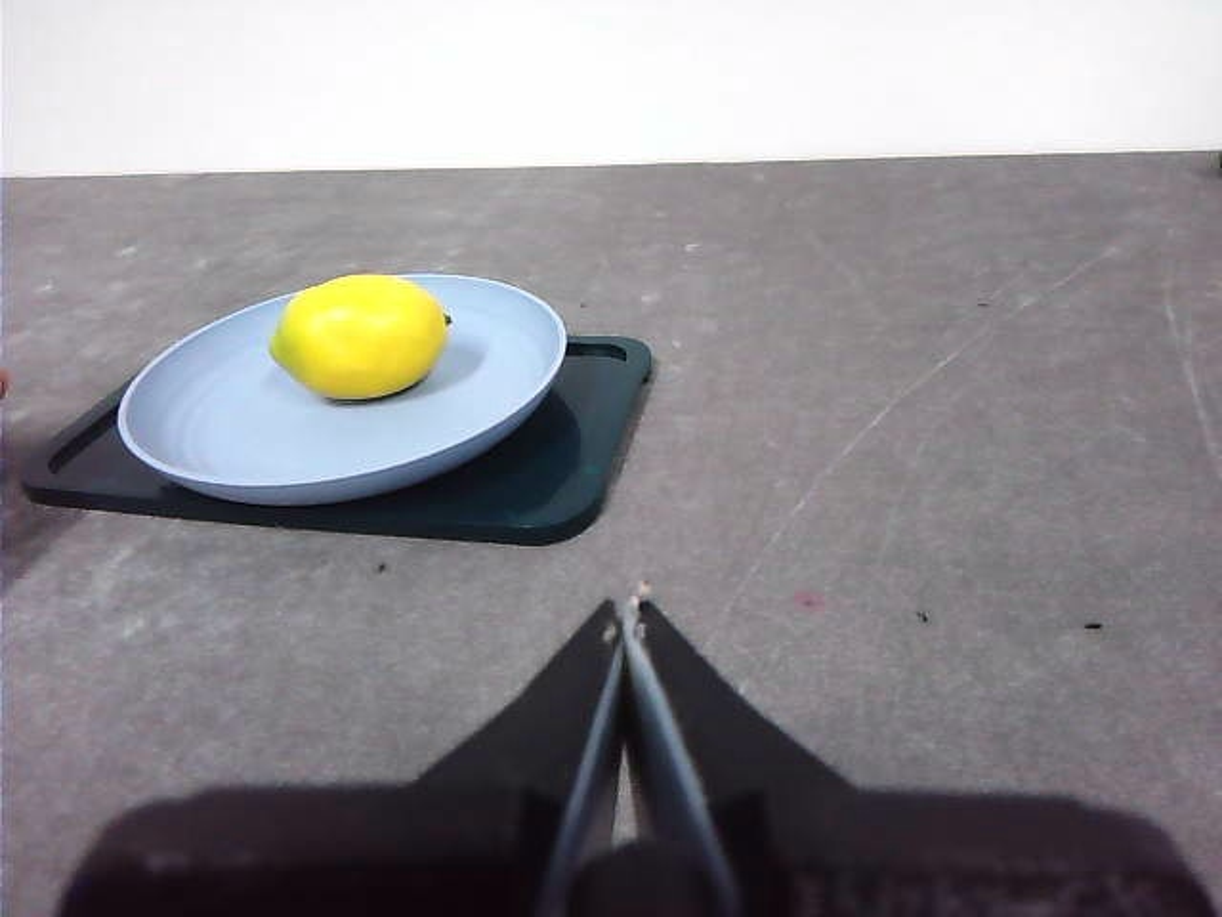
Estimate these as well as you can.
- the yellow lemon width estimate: 0.076 meters.
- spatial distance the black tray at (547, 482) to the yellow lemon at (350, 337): 0.113 meters.
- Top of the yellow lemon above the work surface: 0.062 meters.
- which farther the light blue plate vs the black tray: The light blue plate.
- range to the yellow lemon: 0.381 meters.
